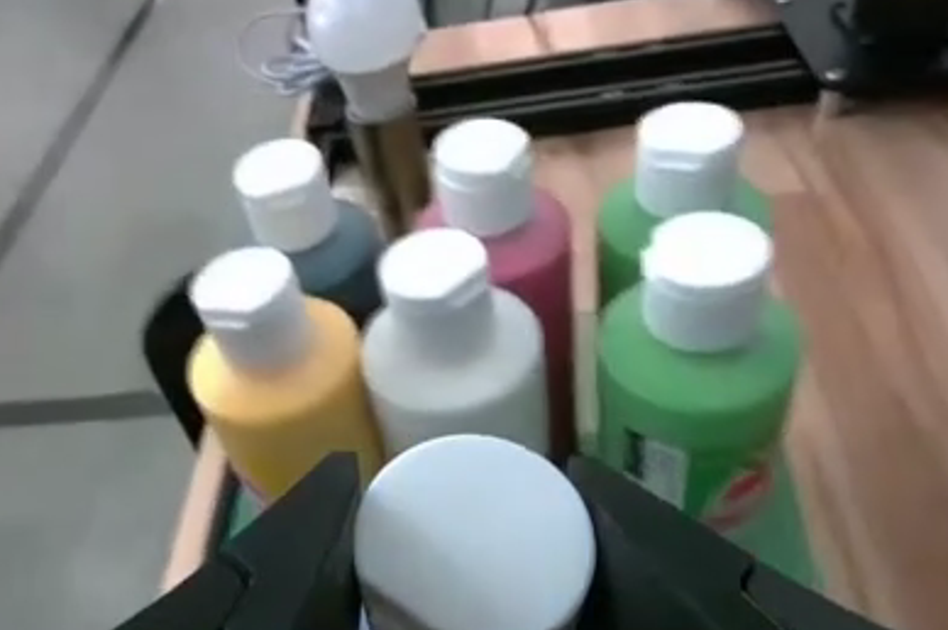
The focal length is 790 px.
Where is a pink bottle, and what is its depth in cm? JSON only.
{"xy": [489, 201], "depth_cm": 22.5}
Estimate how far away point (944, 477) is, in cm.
30.7
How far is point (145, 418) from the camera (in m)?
1.66
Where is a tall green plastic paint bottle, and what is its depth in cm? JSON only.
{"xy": [685, 179], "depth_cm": 21.3}
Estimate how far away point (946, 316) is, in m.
0.36
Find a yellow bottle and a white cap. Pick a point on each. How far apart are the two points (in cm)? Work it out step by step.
Yellow bottle: at (277, 387), depth ≈ 21.3 cm
White cap: at (472, 518), depth ≈ 8.6 cm
Offset across the image ≈ 4.2 cm
Depth offset = 21.3 - 8.6 = 12.7 cm
Total distance = √(offset across the image² + depth offset²) = √(4.2² + 12.7²) = 13.4 cm
